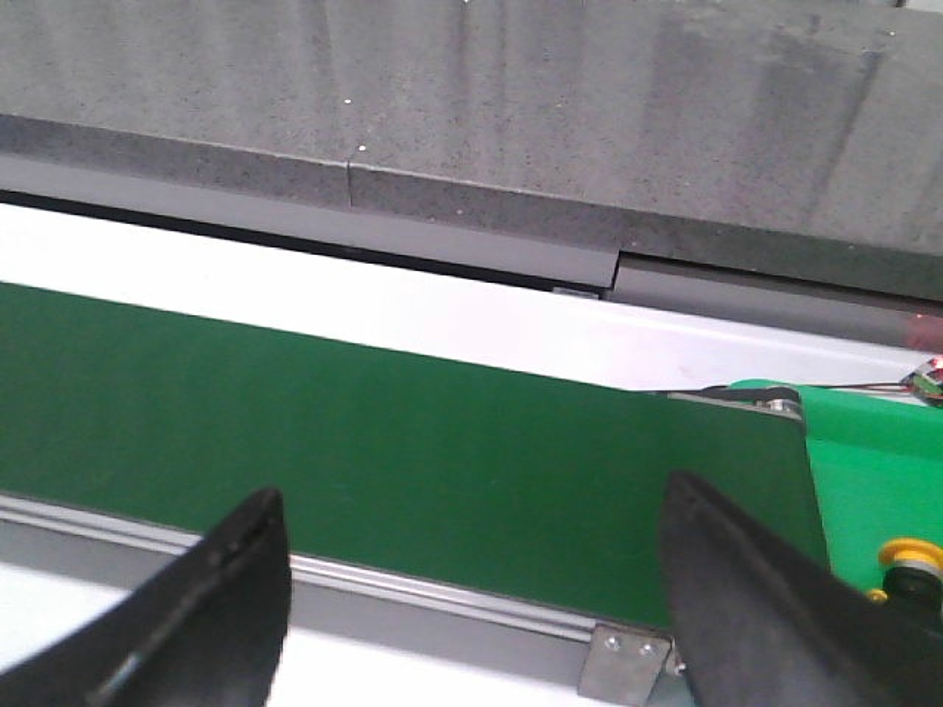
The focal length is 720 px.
Input: In the wrist-mounted camera's frame, is an up or a down shift needed to point at the metal bracket @ 626,659?
(a) down
(b) up
Output: a
Input: If we only count the gripper's forward direction, how far is the metal bracket @ 626,659 from the fingertips?
(a) 30cm
(b) 17cm
Output: b
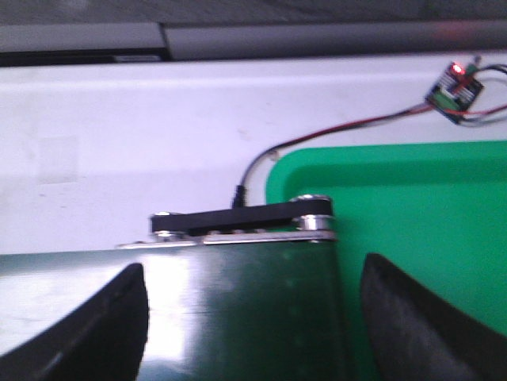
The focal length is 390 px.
Input: If we only count the gripper's forward direction, how far is the green tray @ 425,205 from the fingertips?
(a) 10cm
(b) 18cm
Output: b
